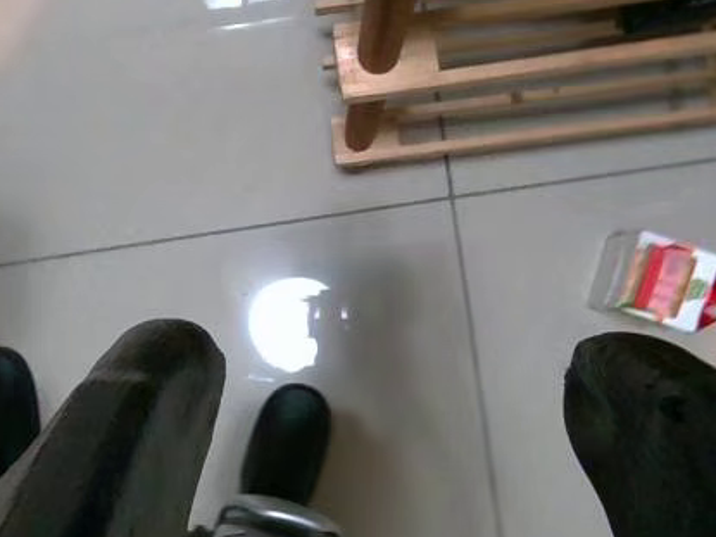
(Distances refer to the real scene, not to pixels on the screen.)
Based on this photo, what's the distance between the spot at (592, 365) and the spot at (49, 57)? 67.2 cm
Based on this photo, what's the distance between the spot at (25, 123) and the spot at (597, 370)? 66.6 cm
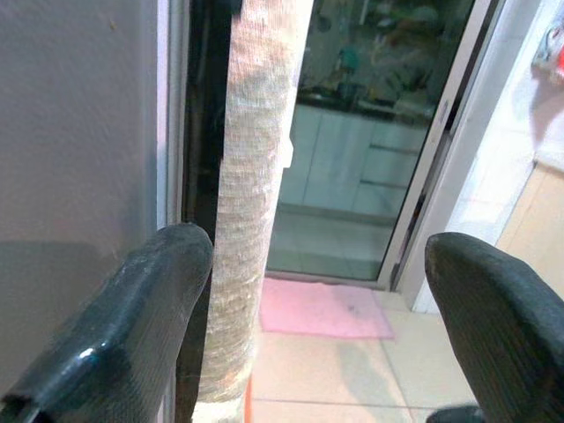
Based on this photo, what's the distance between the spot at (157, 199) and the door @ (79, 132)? 3.6 cm
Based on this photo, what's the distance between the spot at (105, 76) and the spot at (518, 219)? 138.6 cm
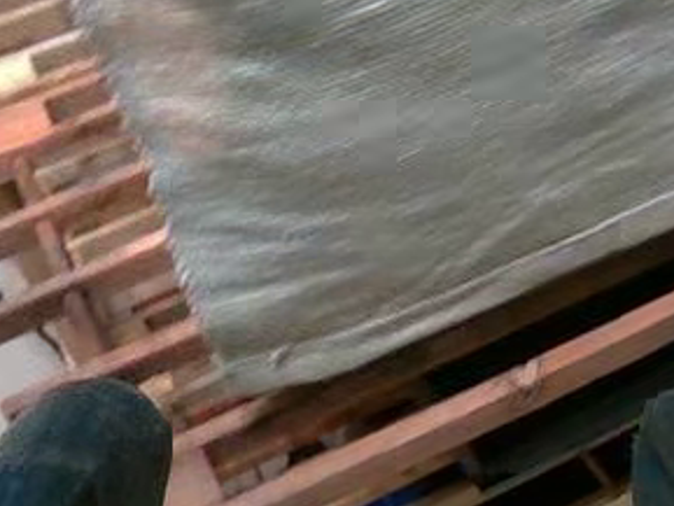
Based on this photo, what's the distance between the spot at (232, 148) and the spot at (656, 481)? 14.4 cm
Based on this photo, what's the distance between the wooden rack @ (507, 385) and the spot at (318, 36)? 13.5 cm
